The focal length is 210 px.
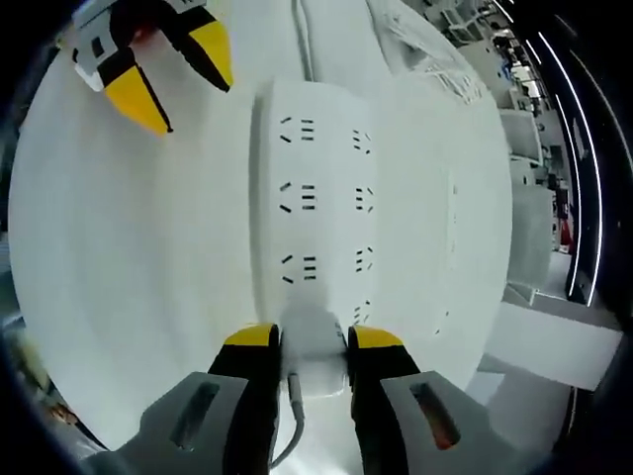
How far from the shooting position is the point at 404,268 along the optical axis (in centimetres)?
22.2

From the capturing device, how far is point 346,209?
0.144 meters

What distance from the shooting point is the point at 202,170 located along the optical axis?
123mm

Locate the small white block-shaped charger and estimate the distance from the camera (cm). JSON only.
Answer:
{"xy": [315, 341], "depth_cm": 9.1}

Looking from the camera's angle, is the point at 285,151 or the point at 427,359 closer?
the point at 285,151

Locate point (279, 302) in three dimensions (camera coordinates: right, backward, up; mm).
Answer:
(-25, -138, -45)

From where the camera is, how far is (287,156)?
0.419 ft

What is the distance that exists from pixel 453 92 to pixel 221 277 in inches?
18.59

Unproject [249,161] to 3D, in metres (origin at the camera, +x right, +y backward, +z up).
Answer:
(-0.047, -0.138, 0.053)

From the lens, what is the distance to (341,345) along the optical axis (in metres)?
0.093

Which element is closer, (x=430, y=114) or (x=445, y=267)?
(x=430, y=114)

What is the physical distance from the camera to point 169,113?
0.103 meters

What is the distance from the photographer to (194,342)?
12.8 centimetres

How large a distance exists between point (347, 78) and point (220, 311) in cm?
23.9

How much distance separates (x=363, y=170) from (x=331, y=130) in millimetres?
38

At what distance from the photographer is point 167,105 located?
10.1 centimetres

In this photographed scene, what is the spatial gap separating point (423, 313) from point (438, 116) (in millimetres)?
300

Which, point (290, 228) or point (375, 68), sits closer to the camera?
point (290, 228)
